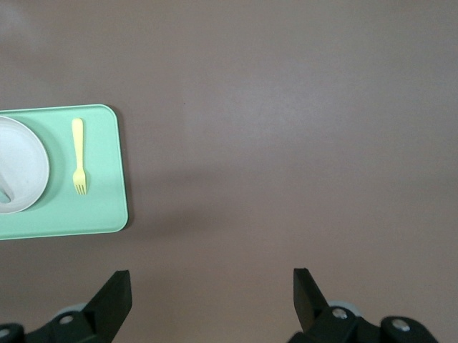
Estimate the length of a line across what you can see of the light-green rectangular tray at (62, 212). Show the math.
True size ≈ 26.9 cm
Opposite edges: (56, 107), (64, 235)
Size in the image = √((64 - 56)² + (235 - 107)²) = 128 px
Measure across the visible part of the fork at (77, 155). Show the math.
True size ≈ 15.7 cm
Opposite edges: (76, 118), (80, 194)
Size in the image = √((80 - 76)² + (194 - 118)²) = 76 px
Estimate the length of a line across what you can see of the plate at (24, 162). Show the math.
True size ≈ 17.2 cm
Opposite edges: (24, 125), (24, 209)
Size in the image = 209 - 125 = 84 px
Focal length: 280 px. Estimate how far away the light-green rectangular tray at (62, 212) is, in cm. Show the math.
Distance from the camera = focal length · true size / size in the image = 280 · 26.9 / 128 = 58.8 cm
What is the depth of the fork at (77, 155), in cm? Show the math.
Distance from the camera = focal length · true size / size in the image = 280 · 15.7 / 76 = 57.8 cm
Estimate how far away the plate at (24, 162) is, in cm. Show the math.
Distance from the camera = focal length · true size / size in the image = 280 · 17.2 / 84 = 57.3 cm
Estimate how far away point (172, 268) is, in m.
0.60
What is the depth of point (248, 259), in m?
0.60
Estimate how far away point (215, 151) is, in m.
0.57
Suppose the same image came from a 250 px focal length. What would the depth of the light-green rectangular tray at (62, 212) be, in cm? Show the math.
Distance from the camera = focal length · true size / size in the image = 250 · 26.9 / 128 = 52.5 cm
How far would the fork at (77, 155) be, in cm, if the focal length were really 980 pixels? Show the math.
Distance from the camera = focal length · true size / size in the image = 980 · 15.7 / 76 = 202.4 cm
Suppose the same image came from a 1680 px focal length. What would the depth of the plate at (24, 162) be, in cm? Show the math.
Distance from the camera = focal length · true size / size in the image = 1680 · 17.2 / 84 = 344.0 cm
